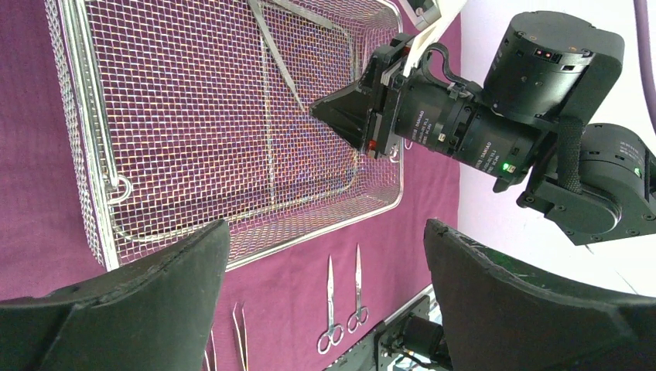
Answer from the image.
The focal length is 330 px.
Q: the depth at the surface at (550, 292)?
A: 68 millimeters
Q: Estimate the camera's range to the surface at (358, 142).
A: 338 millimeters
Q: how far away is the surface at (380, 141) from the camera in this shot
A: 296 millimeters
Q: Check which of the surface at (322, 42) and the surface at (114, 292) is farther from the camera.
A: The surface at (322, 42)
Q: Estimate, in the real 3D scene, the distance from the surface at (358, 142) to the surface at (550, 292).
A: 278 millimeters
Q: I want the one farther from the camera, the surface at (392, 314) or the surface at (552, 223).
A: The surface at (552, 223)
